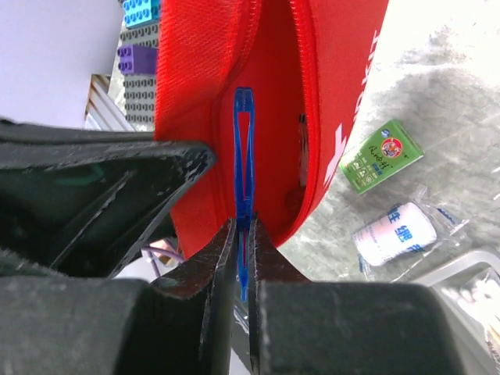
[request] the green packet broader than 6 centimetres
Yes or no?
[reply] no
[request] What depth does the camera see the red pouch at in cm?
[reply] 10.2
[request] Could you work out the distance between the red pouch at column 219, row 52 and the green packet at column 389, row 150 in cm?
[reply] 17.6
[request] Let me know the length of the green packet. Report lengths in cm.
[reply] 5.7
